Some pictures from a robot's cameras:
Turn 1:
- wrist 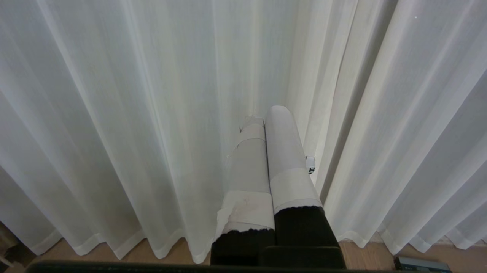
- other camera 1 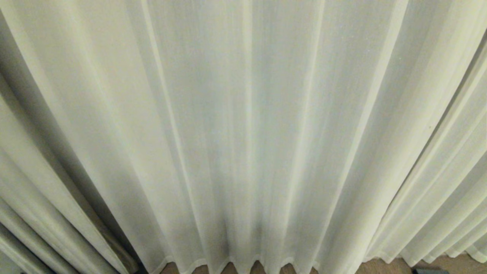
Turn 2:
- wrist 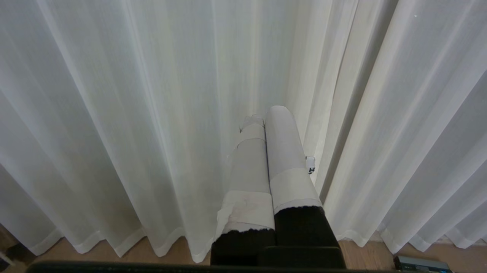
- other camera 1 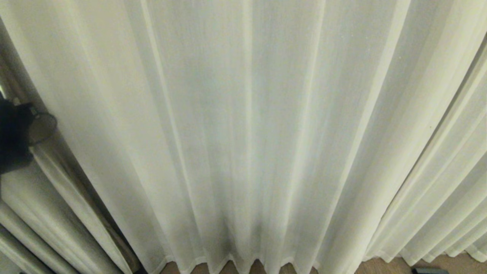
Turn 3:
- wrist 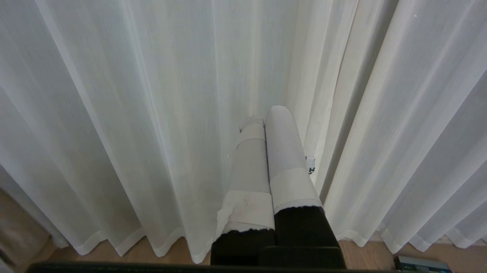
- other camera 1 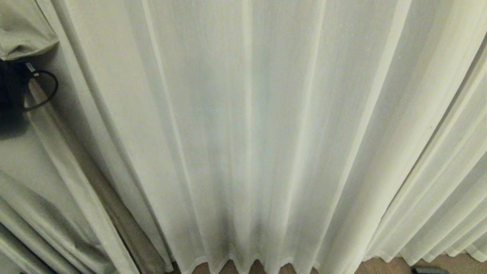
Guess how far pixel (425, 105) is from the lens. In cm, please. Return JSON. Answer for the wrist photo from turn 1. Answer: {"answer_cm": 67.0}
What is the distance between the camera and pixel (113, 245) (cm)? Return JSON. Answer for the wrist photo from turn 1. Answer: {"answer_cm": 106.4}
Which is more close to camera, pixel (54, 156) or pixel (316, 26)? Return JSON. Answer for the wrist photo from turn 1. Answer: {"answer": "pixel (316, 26)"}
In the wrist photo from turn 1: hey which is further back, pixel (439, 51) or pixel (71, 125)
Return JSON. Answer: {"answer": "pixel (71, 125)"}
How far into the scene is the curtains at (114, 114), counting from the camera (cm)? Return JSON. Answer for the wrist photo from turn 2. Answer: {"answer_cm": 67.0}
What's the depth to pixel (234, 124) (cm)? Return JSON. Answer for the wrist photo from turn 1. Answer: {"answer_cm": 66.3}
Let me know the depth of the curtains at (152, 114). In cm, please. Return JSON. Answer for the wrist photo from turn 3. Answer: {"answer_cm": 59.7}
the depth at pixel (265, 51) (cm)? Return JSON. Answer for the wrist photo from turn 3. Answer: {"answer_cm": 54.7}
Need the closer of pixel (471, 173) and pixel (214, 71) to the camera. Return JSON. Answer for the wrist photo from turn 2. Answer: {"answer": "pixel (214, 71)"}
